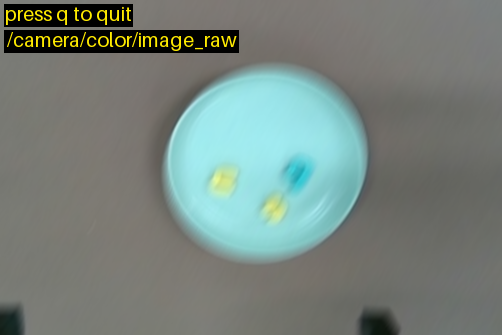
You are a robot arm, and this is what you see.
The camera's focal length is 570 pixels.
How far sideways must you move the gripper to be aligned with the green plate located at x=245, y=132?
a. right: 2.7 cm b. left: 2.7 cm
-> a.
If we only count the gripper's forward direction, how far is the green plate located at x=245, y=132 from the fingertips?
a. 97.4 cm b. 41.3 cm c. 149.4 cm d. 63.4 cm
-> b.
